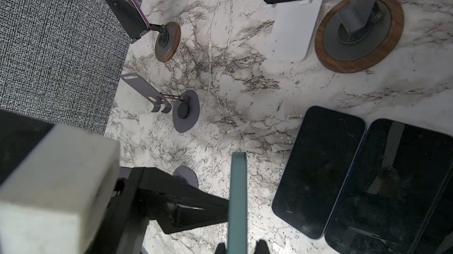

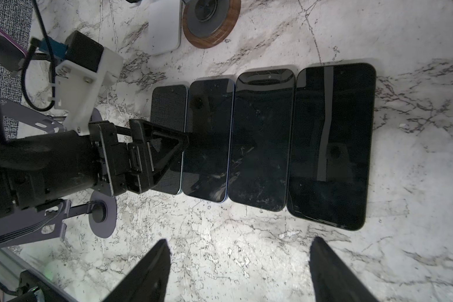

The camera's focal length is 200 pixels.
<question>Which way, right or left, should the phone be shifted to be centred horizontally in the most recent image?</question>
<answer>Left.</answer>
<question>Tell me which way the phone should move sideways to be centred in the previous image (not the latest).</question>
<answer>Left.</answer>
